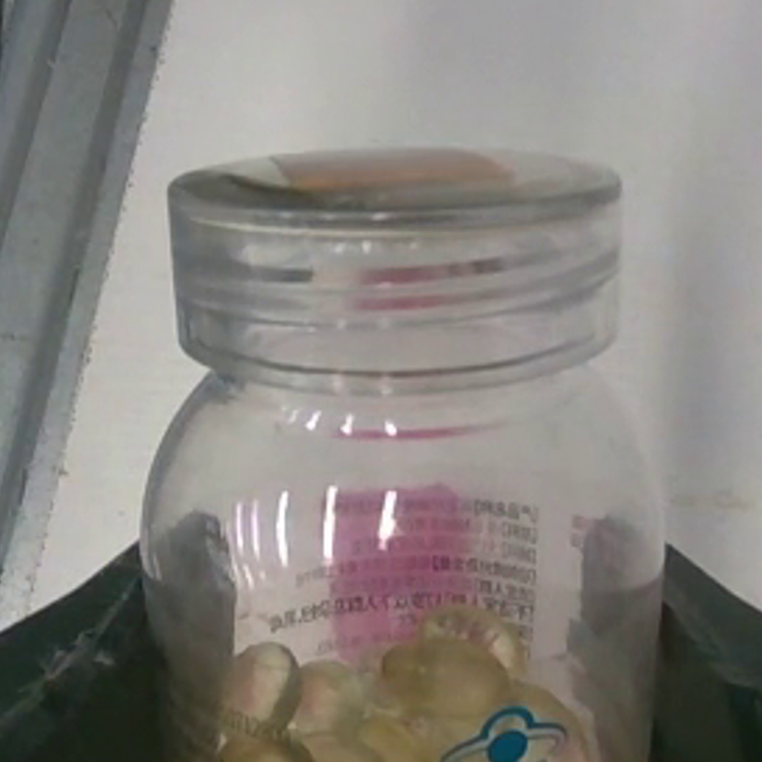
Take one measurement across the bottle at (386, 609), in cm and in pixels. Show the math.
Real size ≈ 4.7 cm
Endpoints: (149, 609), (657, 609)
Size in pixels = 657 - 149 = 508 px
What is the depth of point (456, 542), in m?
0.09
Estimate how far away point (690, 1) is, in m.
0.38
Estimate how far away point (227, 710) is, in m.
0.09
